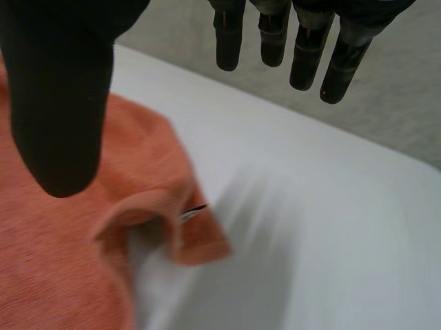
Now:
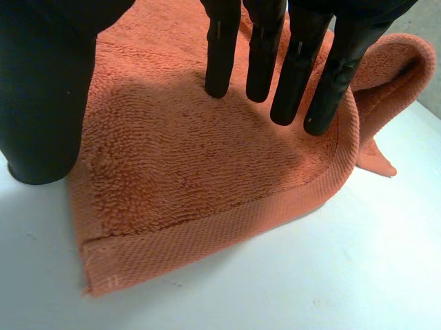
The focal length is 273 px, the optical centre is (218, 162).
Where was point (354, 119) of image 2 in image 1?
[122, 276]
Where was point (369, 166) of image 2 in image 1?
[206, 258]
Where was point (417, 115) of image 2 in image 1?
[293, 132]
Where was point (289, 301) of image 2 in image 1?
out of view
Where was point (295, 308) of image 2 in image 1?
out of view
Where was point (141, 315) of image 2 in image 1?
out of view
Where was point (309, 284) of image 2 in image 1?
out of view
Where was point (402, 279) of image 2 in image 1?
out of view
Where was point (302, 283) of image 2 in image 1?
out of view
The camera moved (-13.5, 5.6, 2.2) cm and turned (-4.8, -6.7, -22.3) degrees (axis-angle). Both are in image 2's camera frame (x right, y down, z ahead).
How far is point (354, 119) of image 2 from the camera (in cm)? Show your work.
Same point in image 1: (122, 276)
Lens distortion: small
Corrected for the turn = (122, 276) rotated by (4.8, 6.7, 22.3) degrees = (129, 211)
Shift in x = 129 − 354 = -225 px
Pixels from centre = 129 − 218 = -89 px
Depth = (focal length × move right − pixels from centre × move ahead) / shift = (273 × (-13.5) − (-89) × 2.2) / (-225) = (-3685.5 − (-195.8)) / (-225) = -3489.7 / (-225) = 15.5 cm
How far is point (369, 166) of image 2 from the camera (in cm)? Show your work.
Same point in image 1: (206, 258)
Lens distortion: small
Corrected for the turn = (206, 258) rotated by (4.8, 6.7, 22.3) degrees = (207, 228)
Shift in x = 207 − 369 = -162 px
Pixels from centre = 207 − 218 = -11 px
Depth = (focal length × move right − pixels from centre × move ahead) / shift = (273 × (-13.5) − (-11) × 2.2) / (-162) = (-3685.5 − (-24.2)) / (-162) = -3661.3 / (-162) = 22.6 cm
